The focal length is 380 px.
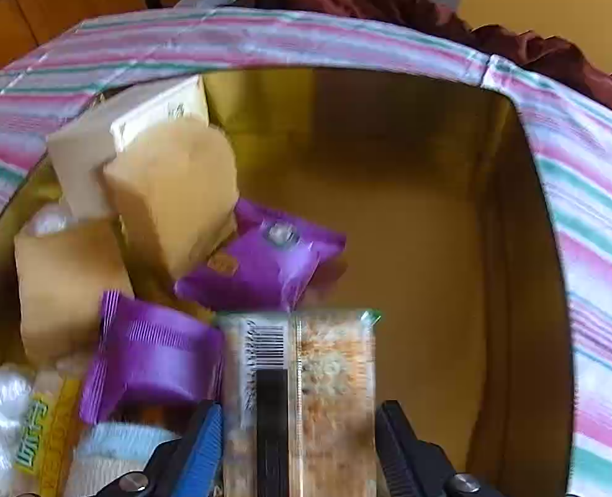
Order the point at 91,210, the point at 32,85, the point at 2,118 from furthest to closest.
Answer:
1. the point at 32,85
2. the point at 2,118
3. the point at 91,210

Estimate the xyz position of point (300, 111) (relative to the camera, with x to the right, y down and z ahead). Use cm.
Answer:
(-0.3, -8.9, 23.5)

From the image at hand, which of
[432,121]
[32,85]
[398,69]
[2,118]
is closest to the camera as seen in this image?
[432,121]

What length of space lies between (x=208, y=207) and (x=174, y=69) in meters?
0.255

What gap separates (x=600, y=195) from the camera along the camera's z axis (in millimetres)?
210

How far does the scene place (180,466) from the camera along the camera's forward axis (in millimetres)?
78

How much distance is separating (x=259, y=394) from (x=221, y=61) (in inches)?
12.85

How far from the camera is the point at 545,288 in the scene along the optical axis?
0.125m

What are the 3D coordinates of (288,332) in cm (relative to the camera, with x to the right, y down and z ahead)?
(-0.6, 2.8, 12.6)

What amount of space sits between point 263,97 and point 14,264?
18.7 centimetres

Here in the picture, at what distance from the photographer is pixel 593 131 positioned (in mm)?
252

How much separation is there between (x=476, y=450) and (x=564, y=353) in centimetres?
6.0

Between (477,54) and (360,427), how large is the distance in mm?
364

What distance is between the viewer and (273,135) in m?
0.251

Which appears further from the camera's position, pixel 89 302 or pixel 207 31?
pixel 207 31

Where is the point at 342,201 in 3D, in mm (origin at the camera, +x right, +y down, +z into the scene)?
(21, -27, 212)

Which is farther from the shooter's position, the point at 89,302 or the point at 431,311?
the point at 431,311

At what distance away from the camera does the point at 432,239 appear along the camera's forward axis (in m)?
0.192

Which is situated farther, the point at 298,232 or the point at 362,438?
the point at 298,232

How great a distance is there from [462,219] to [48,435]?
0.229 metres

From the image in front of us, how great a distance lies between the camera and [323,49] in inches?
12.89

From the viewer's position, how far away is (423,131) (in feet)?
0.726

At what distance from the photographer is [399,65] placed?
0.303 metres
